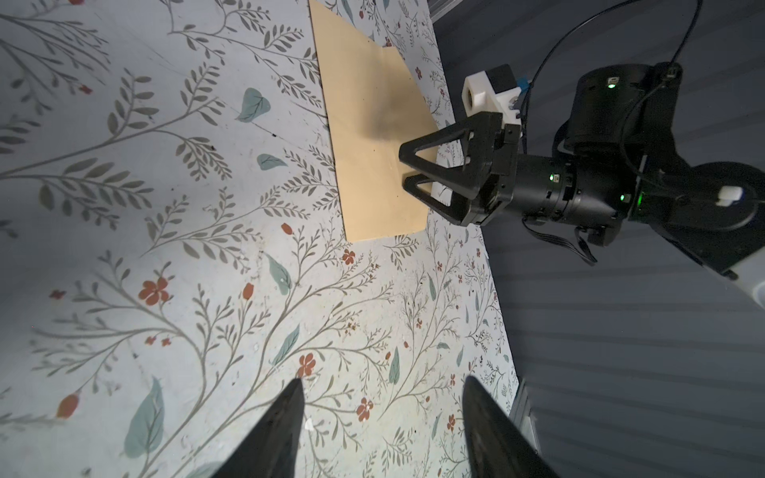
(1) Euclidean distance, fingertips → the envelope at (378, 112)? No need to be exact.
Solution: 290mm
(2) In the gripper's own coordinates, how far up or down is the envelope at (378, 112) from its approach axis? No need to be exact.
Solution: up 71mm
